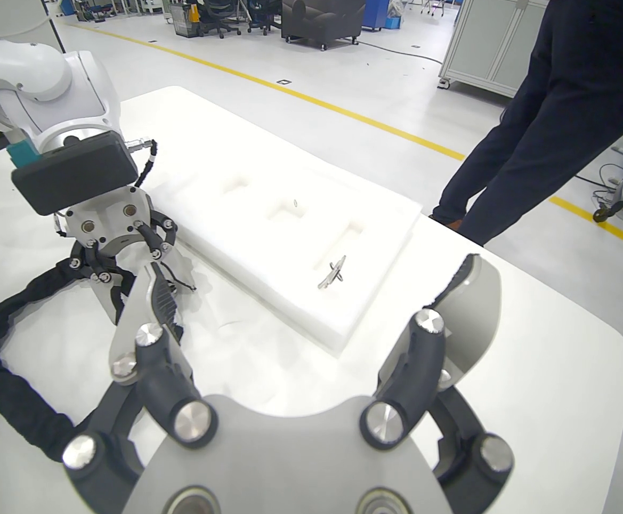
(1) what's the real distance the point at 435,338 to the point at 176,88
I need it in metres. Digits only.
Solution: 0.834
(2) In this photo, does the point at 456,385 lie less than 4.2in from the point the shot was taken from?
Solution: no
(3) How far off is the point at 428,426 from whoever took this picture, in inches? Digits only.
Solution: 8.6
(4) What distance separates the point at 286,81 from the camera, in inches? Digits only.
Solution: 98.3
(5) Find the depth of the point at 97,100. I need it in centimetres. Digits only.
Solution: 22.6
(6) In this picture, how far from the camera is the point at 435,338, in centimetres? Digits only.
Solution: 8.0
